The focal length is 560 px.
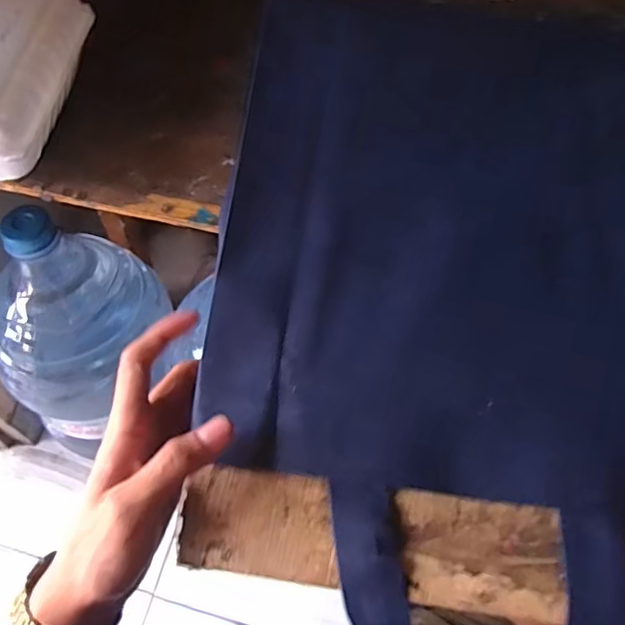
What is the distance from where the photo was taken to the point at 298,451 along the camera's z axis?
296 mm

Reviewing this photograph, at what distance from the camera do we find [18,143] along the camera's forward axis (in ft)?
1.100

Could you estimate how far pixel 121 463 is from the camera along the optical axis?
28.1cm

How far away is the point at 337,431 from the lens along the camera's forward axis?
0.985ft

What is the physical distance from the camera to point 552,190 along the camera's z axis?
1.153 ft

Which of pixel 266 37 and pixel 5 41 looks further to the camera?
pixel 266 37

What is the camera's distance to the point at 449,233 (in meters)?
0.344

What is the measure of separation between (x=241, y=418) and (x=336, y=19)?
0.998 ft

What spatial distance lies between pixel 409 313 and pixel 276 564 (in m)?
0.151

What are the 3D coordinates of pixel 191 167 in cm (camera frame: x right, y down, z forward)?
(-9.1, -10.8, 40.1)

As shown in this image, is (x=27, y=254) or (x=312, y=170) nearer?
(x=312, y=170)

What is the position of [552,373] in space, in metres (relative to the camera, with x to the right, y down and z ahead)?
(0.127, 0.031, 0.310)

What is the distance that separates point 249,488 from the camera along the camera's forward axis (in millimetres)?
292

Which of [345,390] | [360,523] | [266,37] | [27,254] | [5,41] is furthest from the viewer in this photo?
[27,254]

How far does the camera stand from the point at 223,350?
31.9cm

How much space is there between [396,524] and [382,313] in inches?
4.44

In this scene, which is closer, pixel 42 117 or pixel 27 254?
pixel 42 117

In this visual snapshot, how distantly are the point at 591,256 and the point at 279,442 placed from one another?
0.694 feet

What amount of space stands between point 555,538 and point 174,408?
0.206 metres

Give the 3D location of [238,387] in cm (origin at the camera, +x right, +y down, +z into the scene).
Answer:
(-4.2, 4.1, 31.2)

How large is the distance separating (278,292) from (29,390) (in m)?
0.564

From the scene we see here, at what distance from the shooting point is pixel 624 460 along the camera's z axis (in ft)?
0.963

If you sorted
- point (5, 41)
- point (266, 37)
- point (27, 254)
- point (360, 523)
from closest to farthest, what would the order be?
point (360, 523)
point (5, 41)
point (266, 37)
point (27, 254)
